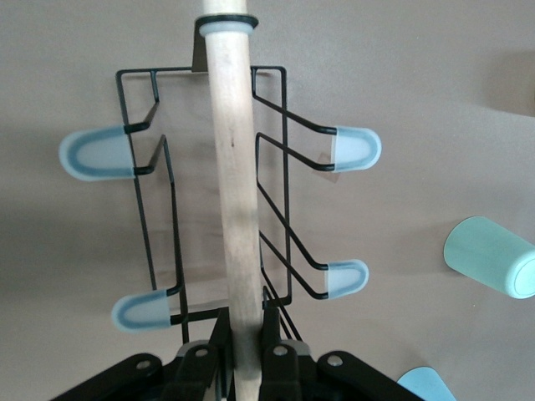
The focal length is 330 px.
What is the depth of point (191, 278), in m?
0.333
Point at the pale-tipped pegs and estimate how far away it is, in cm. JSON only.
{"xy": [351, 149], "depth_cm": 13.9}
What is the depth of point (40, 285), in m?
0.300
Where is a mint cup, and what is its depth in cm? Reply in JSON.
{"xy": [489, 255], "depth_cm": 35.5}
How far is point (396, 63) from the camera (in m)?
0.317
